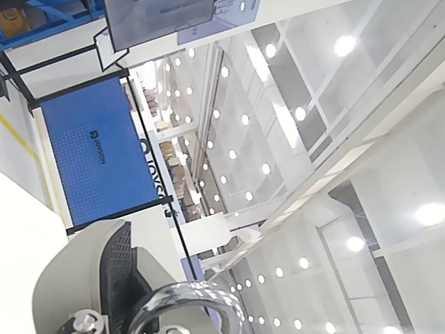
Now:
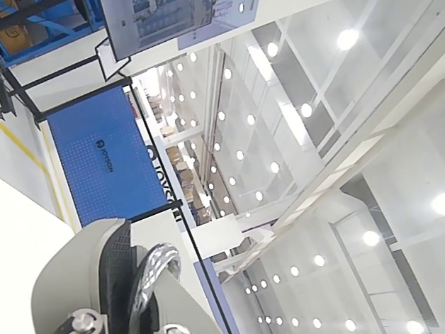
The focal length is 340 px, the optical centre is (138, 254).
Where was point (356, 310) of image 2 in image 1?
[337, 313]
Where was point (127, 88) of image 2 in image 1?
[124, 79]
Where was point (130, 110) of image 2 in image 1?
[126, 102]
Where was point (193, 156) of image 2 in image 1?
[186, 152]
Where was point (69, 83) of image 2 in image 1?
[65, 70]
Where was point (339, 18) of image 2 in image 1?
[337, 24]
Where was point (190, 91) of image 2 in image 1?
[186, 87]
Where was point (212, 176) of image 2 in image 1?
[204, 174]
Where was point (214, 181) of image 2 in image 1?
[205, 179]
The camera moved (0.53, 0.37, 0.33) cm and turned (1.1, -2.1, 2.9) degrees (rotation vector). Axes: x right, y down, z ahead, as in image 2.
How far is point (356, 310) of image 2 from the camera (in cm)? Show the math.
Same point in image 1: (337, 313)
Lens distortion: too large to triangulate
Depth by eye ≈ 647.8 cm
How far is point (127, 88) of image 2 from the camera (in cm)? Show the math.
Same point in image 1: (124, 79)
Lens distortion: small
Without the rotation = (124, 79) rotated by (-1.1, 2.1, -2.9) degrees = (128, 88)
Disparity in x = 128 - 127 = 1 px, too small to triangulate
Depth by eye ≈ 369.0 cm
